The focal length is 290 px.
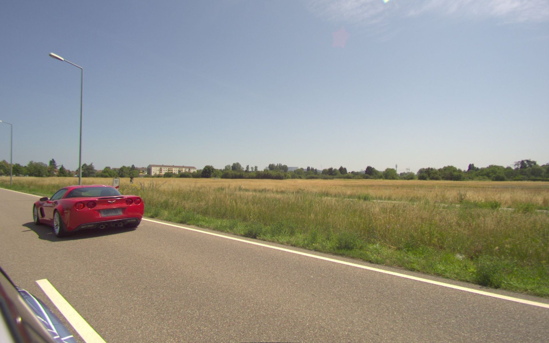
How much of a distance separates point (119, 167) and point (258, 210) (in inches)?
358

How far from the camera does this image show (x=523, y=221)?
6.16m

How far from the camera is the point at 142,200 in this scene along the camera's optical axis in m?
6.37

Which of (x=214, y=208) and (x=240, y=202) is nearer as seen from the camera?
(x=214, y=208)

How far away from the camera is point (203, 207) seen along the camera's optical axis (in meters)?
10.4

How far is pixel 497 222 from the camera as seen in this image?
5534mm

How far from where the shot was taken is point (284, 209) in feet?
29.1

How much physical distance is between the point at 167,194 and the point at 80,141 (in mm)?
8762

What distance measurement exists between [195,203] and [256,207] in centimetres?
286

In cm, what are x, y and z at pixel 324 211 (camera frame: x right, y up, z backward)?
(173, -128, -907)

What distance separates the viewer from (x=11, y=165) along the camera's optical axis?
38.1m

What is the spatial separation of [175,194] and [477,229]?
12210 millimetres

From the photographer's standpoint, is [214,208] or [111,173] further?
[111,173]

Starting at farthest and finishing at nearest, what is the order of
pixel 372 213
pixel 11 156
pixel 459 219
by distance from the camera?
pixel 11 156 > pixel 372 213 > pixel 459 219

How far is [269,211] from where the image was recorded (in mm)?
8449

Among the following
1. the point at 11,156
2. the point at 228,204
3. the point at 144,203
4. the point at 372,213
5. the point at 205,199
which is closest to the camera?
the point at 144,203

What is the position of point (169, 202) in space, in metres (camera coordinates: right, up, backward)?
(-4.22, -1.32, -11.96)

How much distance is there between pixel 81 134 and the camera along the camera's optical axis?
60.2 ft

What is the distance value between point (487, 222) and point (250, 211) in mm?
6212

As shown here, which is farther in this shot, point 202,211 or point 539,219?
point 202,211

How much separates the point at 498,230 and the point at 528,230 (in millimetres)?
984

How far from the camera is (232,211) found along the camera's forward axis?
9269mm

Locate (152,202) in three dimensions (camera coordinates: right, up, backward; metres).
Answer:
(-2.72, -0.72, -6.63)
